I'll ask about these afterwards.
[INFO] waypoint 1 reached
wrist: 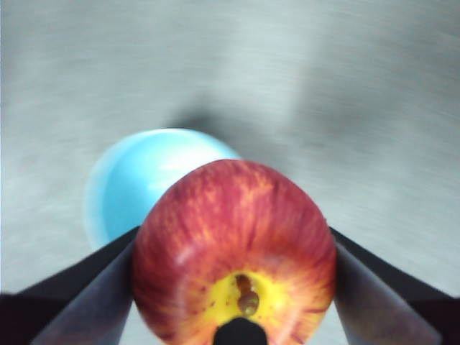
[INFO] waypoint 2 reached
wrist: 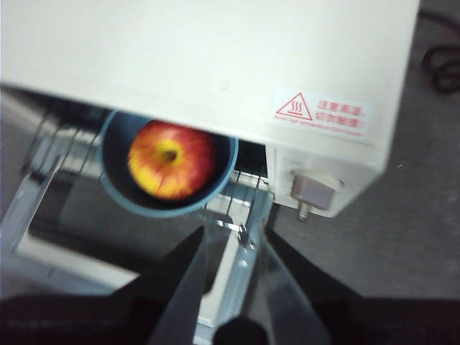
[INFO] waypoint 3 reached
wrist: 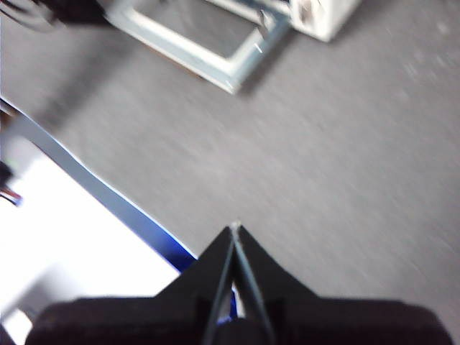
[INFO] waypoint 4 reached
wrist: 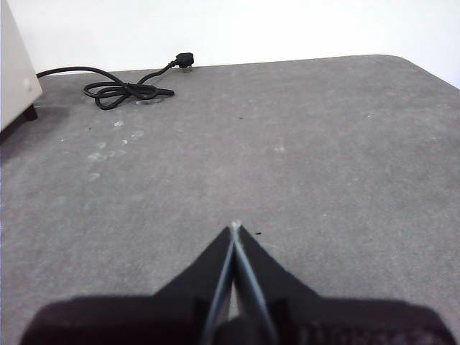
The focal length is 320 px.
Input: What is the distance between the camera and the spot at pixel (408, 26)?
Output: 0.699 m.
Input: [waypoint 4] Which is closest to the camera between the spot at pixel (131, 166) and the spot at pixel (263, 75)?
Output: The spot at pixel (131, 166).
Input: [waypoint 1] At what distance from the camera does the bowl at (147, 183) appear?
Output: 0.286 m.
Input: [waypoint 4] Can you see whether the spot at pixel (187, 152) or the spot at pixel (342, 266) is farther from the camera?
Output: The spot at pixel (187, 152).
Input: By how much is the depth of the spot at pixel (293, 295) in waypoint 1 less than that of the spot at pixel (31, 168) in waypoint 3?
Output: 0.442 m.
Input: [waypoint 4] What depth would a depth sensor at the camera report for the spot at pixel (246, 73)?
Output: 0.682 m.
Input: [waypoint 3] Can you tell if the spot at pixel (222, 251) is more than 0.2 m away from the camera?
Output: Nope.
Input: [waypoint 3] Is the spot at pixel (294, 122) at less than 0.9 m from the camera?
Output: Yep.
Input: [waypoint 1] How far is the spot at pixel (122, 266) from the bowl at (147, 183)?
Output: 0.187 m.
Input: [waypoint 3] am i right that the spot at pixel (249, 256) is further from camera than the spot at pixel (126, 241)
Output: Nope.
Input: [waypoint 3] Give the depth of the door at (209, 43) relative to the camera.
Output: 0.584 m.
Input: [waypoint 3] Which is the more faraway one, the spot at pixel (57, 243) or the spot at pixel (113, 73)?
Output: The spot at pixel (113, 73).
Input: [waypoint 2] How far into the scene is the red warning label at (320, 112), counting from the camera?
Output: 0.185 m.
